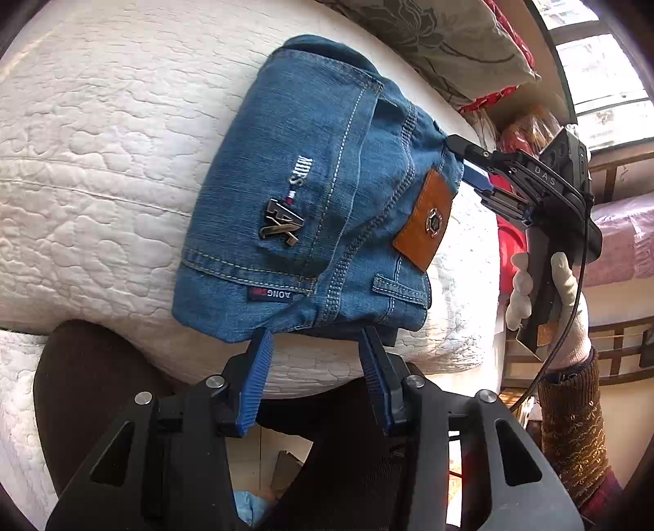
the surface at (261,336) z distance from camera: 4 in
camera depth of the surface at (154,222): 5 in
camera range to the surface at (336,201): 5 in
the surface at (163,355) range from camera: 6 in
